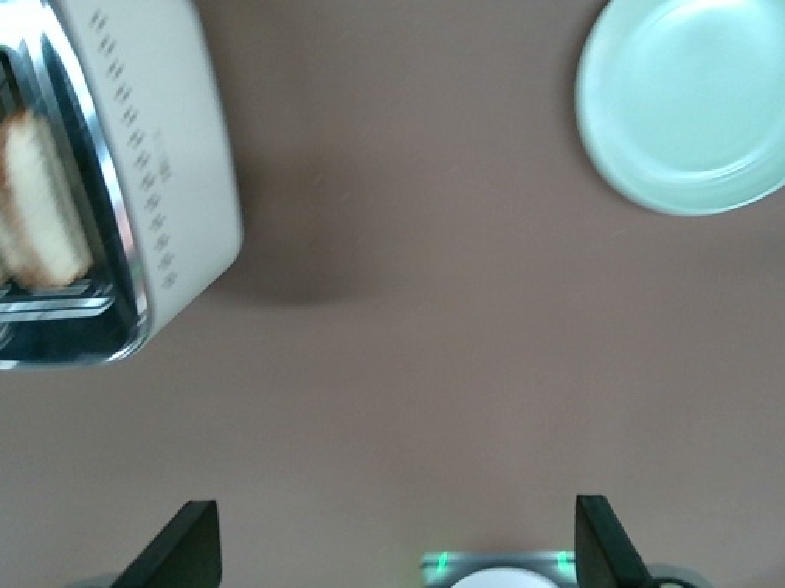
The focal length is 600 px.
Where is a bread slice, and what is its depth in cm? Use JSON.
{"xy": [25, 196], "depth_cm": 31.2}
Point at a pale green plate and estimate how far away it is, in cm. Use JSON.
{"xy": [719, 75], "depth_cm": 45.6}
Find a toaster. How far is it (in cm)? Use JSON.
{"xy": [81, 41], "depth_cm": 32.0}
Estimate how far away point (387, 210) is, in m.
0.520
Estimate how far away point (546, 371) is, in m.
0.570
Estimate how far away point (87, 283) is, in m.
0.362
